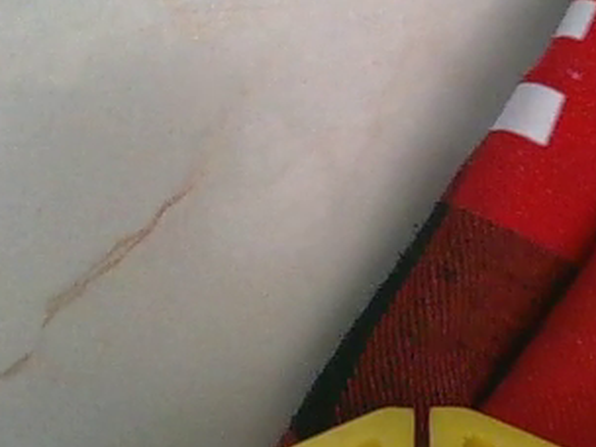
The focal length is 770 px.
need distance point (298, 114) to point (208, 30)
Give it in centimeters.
1.7 cm
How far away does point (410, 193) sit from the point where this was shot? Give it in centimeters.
11.7 cm
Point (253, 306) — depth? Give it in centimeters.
11.4 cm
